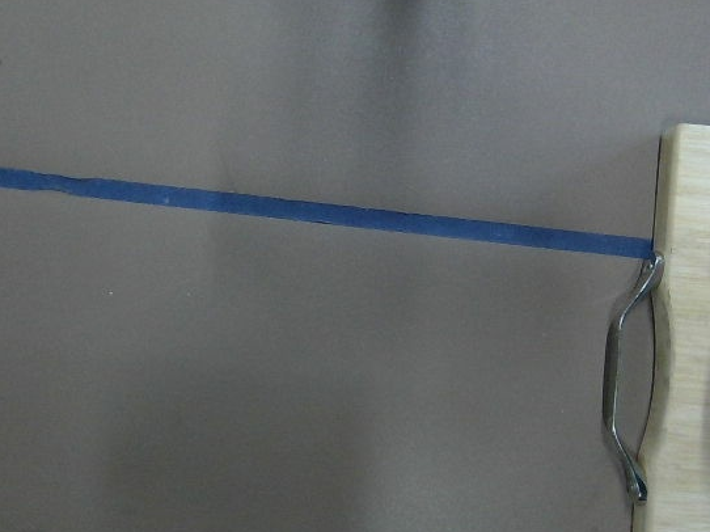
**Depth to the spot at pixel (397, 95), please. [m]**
0.299 m

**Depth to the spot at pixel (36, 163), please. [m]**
0.304 m

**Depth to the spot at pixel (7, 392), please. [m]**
0.302 m

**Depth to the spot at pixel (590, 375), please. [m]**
0.293 m

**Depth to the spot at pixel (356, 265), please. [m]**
0.298 m

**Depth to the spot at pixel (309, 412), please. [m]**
0.297 m

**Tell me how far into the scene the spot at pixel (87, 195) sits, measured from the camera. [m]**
0.302 m

